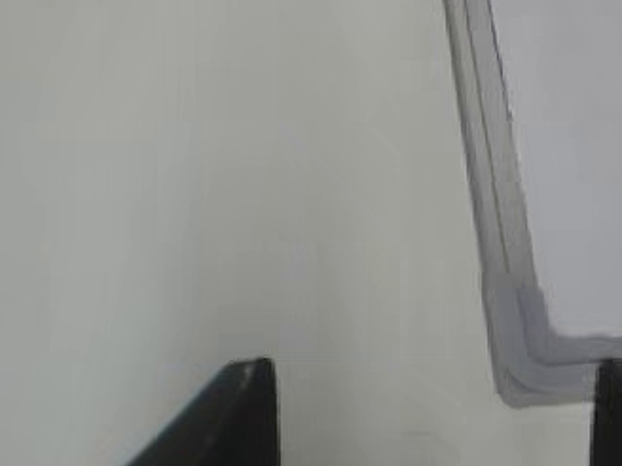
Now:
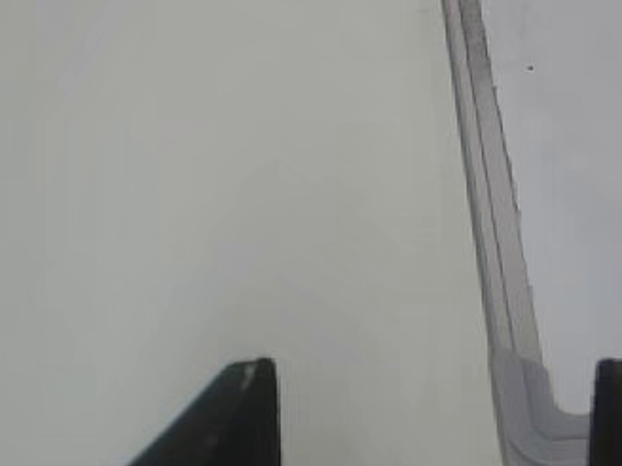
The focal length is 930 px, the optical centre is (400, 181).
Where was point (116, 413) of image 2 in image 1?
[94, 343]
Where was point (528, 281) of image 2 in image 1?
[522, 196]
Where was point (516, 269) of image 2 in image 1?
[510, 184]
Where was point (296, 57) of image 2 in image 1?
out of view
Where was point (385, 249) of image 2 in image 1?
[371, 162]
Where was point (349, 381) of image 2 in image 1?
[337, 306]
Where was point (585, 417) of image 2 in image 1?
[581, 341]
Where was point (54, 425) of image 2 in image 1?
[29, 356]
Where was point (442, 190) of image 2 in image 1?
[430, 97]
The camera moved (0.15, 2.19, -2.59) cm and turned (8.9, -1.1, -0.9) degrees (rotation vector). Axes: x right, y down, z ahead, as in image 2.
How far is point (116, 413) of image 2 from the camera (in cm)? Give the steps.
In image 1: (94, 343)
Lens distortion: small
With the camera's turn undone = (94, 343) rotated by (-8.9, 1.1, 0.9) degrees = (98, 491)
Parallax in y = 491 − 413 = 78 px
Pixels from centre = 491 − 181 = 310 px
Depth = (focal length × move down − pixels from centre × move ahead) ÷ parallax = (930 × 2.19 − 310 × (-2.59)) ÷ 78 = (2036.7 − (-802.9)) ÷ 78 = 2839.6 ÷ 78 = 36.4 cm
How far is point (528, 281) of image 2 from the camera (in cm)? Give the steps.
In image 1: (522, 196)
Lens distortion: small
With the camera's turn undone = (522, 196) rotated by (-8.9, 1.1, 0.9) degrees = (541, 344)
Parallax in y = 344 − 281 = 63 px
Pixels from centre = 344 − 181 = 163 px
Depth = (focal length × move down − pixels from centre × move ahead) ÷ parallax = (930 × 2.19 − 163 × (-2.59)) ÷ 63 = (2036.7 − (-422.17)) ÷ 63 = 2458.87 ÷ 63 = 39.0 cm
